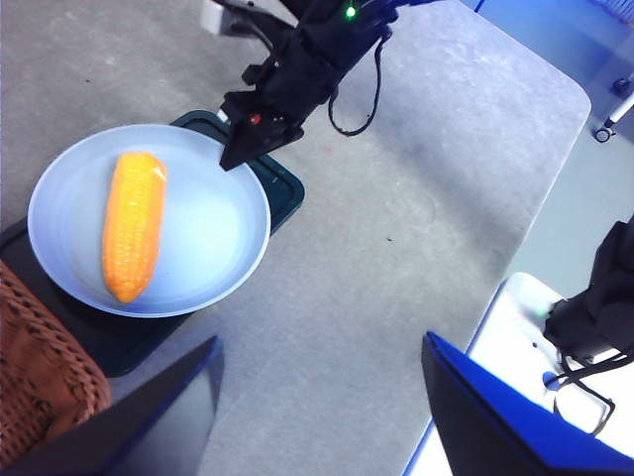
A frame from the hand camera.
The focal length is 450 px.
Should a planner that only sees the left half of the picture be able to grasp the corn @ 134,224? yes
If I pad the canvas so the corn @ 134,224 ends up centred, which side needs the extra padding, right or left? left
